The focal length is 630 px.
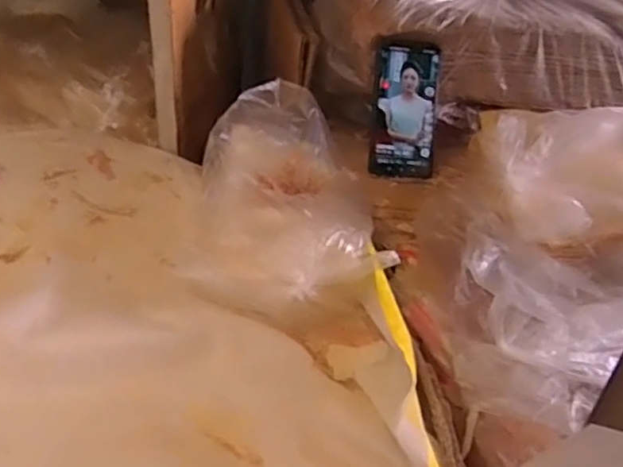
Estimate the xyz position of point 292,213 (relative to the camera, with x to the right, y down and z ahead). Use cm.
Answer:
(-1.8, -1.9, 57.7)

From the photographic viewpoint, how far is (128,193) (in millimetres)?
723

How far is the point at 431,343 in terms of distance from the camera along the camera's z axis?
53.5cm

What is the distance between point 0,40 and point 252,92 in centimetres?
44.8

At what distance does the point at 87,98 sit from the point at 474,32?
0.507 metres

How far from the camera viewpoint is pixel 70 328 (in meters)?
0.536

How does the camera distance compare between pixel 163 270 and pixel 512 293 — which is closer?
pixel 512 293

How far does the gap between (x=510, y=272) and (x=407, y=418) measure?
20.9cm

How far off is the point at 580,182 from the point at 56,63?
71.1 cm

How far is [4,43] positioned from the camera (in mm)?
913

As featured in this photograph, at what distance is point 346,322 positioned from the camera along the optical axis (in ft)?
1.868

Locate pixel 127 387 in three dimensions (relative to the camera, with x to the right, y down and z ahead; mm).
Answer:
(-146, 123, 502)

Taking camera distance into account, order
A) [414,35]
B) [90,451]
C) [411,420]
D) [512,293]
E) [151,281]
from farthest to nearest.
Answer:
[414,35], [151,281], [512,293], [90,451], [411,420]

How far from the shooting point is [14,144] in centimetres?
79.5

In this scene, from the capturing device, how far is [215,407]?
1.617ft

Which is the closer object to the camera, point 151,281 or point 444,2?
point 151,281

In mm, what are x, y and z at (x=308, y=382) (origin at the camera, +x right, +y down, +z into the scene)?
(-2, 120, 506)

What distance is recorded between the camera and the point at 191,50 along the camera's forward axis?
0.832 m

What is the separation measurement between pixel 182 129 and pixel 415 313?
41.4 cm

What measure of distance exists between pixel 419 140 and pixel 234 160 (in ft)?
0.726

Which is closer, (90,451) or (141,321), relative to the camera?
(90,451)

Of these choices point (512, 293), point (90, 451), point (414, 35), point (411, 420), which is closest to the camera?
point (411, 420)

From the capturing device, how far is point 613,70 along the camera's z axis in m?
0.770
